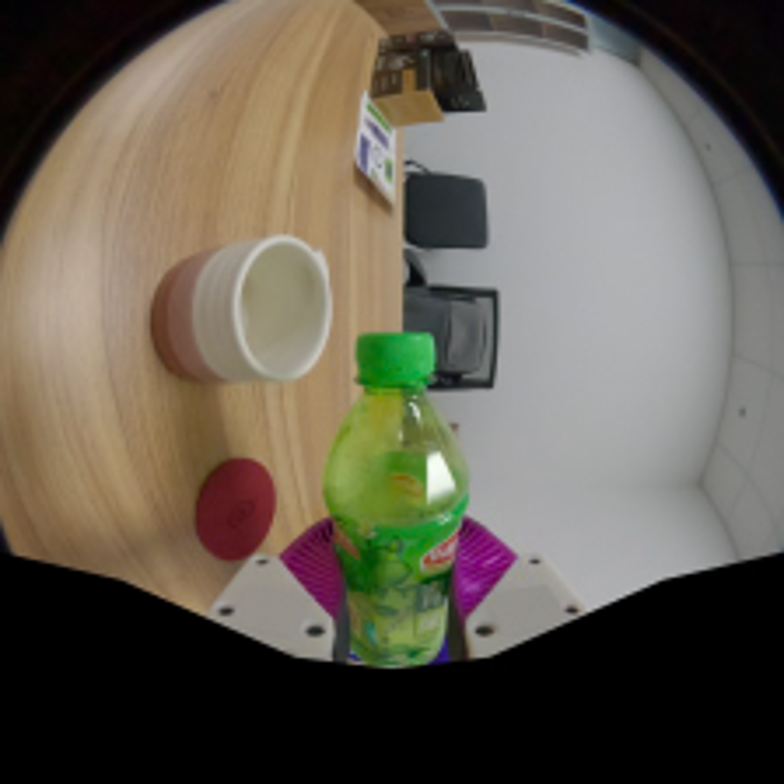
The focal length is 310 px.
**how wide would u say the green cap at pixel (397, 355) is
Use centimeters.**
about 1.7 centimeters

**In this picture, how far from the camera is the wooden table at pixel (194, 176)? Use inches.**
about 5.0 inches

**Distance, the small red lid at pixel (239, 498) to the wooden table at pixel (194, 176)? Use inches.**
about 9.4 inches

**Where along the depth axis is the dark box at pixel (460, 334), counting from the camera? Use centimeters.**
about 106.1 centimeters

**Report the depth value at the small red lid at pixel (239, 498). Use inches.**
about 8.2 inches

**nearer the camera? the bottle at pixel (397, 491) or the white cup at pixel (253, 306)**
the bottle

